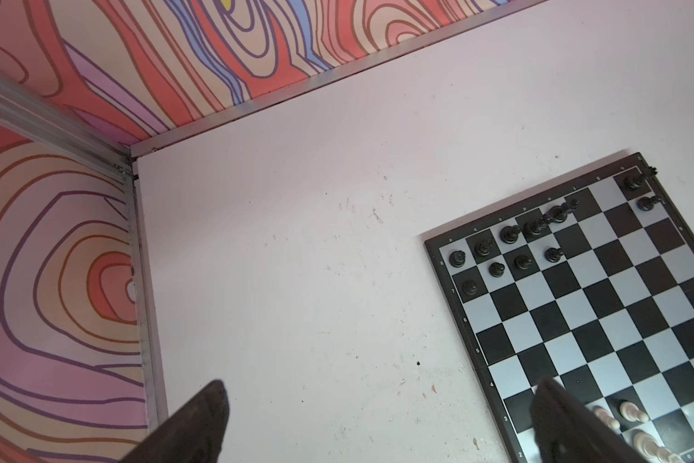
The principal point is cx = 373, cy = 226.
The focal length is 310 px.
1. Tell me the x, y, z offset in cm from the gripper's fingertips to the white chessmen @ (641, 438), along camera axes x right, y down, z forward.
(25.5, 14.2, 20.1)
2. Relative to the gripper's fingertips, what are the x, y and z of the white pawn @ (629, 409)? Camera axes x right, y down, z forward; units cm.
(24.9, 12.0, 20.8)
